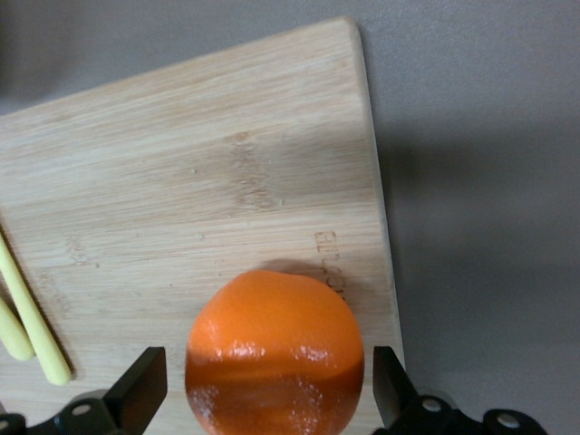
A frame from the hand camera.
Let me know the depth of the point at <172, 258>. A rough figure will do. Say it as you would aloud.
Nineteen centimetres

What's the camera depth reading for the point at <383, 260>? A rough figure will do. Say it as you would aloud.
Sixteen centimetres

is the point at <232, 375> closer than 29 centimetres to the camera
Yep

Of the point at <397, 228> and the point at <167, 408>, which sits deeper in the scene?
The point at <167, 408>

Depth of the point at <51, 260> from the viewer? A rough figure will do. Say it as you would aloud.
Twenty-two centimetres

